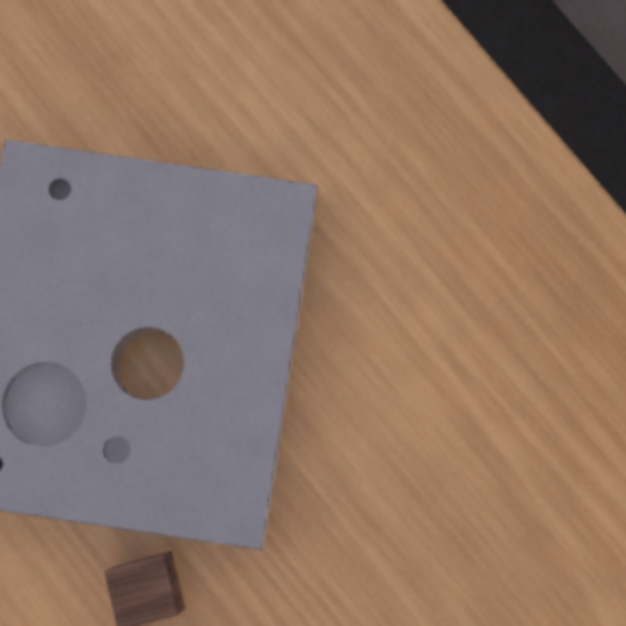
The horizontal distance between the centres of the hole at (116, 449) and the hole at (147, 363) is 34 millimetres.
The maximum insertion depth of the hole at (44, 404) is 6 millimetres.
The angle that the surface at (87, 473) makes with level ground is 0 degrees.
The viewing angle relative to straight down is 8 degrees.
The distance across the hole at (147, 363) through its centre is 28 millimetres.
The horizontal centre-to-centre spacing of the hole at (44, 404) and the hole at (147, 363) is 41 millimetres.
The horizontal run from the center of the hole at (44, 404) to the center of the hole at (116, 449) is 32 millimetres.
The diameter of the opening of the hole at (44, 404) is 32 millimetres.
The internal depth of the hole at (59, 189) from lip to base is 7 millimetres.
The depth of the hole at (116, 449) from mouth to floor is 4 millimetres.
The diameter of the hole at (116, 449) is 10 millimetres.
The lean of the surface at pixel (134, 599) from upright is 90 degrees.
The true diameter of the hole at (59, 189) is 9 millimetres.
